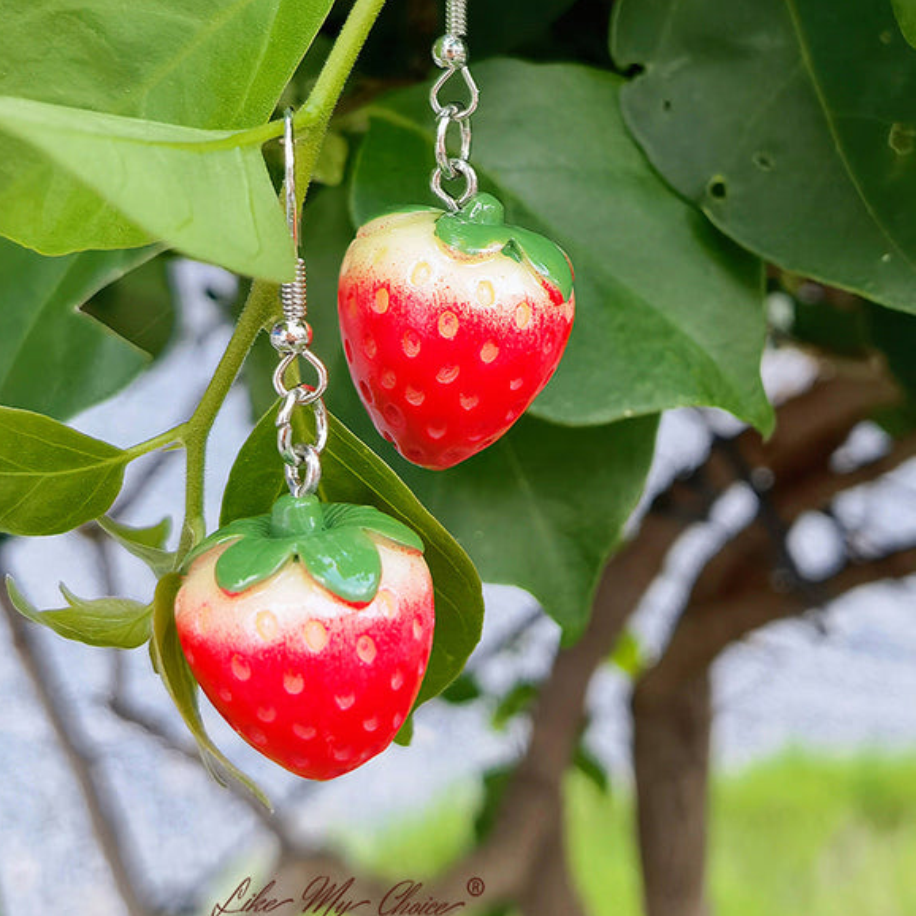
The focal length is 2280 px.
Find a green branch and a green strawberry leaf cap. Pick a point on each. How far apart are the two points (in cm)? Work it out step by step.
Green branch: pixel (305, 159), depth: about 18.0 cm
Green strawberry leaf cap: pixel (311, 545), depth: about 17.9 cm
Difference across the image: about 3.0 cm
Depth difference = 18.0 - 17.9 = 0.1 cm
Straight-line distance = sqrt(difference across the image^2 + depth difference^2) = sqrt(3.0^2 + 0.1^2) = 3.0 cm
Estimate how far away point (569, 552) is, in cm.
23.4
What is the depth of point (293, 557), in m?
0.18
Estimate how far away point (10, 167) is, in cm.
17.3
